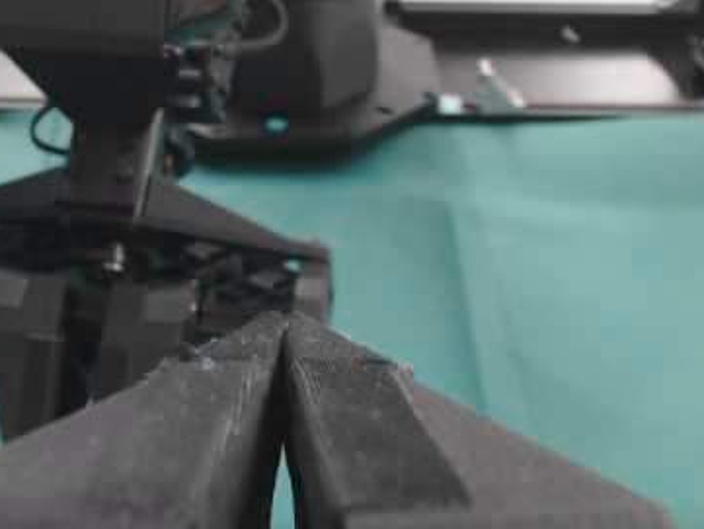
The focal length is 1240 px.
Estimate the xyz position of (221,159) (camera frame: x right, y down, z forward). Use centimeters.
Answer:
(-7.0, -5.6, 66.0)

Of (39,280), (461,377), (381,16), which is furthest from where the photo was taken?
(381,16)

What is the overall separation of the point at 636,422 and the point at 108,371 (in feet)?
0.93

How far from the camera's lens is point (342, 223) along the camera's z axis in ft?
2.03

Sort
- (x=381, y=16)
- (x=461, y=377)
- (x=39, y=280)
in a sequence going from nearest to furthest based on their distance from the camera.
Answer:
(x=39, y=280)
(x=461, y=377)
(x=381, y=16)

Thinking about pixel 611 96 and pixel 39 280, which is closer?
pixel 39 280

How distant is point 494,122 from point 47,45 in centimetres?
44.5

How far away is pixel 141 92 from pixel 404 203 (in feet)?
1.08

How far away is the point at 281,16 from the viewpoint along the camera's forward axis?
25.75 inches

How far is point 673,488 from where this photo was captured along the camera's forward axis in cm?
49.2

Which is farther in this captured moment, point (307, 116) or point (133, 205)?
point (307, 116)

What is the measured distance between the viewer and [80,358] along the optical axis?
323 millimetres

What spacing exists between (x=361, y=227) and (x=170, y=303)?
1.038 ft

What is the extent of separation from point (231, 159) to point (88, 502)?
1.984 ft

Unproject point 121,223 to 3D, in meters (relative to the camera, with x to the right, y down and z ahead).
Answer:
(-0.061, -0.011, 0.325)

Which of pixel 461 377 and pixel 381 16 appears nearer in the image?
pixel 461 377

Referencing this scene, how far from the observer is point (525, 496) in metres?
0.07

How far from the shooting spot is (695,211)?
0.64 m

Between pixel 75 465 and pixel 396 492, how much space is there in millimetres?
18

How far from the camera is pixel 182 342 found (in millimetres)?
306

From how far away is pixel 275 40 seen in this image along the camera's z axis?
2.115 ft

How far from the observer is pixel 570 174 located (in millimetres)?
663

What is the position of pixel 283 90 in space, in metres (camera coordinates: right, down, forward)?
(-0.036, -0.092, 0.662)
